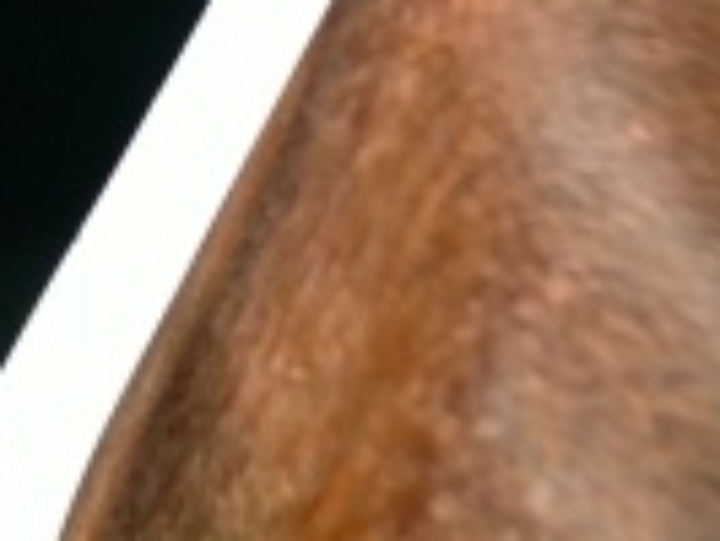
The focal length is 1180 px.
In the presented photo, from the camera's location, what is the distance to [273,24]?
522 millimetres

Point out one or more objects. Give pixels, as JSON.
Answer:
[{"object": "hairbrush", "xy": [511, 338]}]

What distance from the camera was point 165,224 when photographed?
0.506m

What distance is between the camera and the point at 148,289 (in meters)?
0.491

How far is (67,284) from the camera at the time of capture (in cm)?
54.2

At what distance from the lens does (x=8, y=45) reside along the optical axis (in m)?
1.312

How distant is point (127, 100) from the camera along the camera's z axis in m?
1.436

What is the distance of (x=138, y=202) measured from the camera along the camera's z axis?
0.532 m
